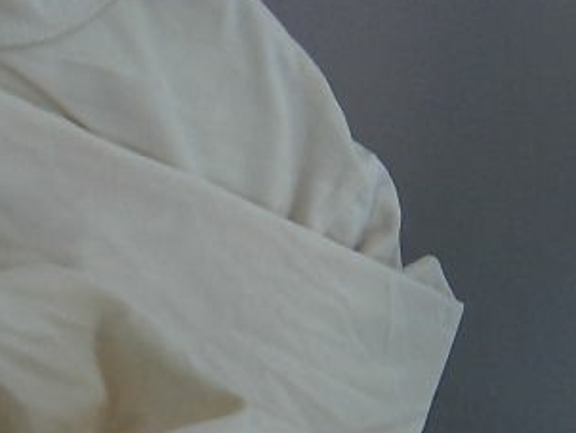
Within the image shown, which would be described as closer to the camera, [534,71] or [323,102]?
[323,102]

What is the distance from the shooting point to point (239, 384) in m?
0.283

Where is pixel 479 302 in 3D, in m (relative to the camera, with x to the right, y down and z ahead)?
(0.080, 0.036, 0.381)

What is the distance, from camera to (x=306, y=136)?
0.316m

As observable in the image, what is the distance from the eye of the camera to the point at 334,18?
33.9 centimetres

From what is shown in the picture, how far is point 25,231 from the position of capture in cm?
24.3

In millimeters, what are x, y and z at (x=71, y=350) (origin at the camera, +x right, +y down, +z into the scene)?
(-60, 37, 238)

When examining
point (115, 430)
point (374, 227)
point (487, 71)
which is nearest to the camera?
point (115, 430)

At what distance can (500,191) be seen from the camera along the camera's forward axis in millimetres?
397

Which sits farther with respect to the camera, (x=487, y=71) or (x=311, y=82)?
(x=487, y=71)

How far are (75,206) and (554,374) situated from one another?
0.251 metres

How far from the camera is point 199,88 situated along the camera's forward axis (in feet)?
0.956

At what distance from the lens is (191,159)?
0.286 metres

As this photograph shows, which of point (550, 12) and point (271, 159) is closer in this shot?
point (271, 159)

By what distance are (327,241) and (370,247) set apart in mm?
25

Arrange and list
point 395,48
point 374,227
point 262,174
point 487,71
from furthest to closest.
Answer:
point 487,71 → point 395,48 → point 374,227 → point 262,174

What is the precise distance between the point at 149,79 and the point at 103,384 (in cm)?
9.7

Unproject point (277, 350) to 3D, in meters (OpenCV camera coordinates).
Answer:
(-0.003, 0.044, 0.293)

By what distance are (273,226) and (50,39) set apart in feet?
0.307

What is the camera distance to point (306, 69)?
0.319 meters

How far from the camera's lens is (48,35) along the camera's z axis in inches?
10.11

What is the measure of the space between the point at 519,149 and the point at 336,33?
0.116 meters

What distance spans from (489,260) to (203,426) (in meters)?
0.206
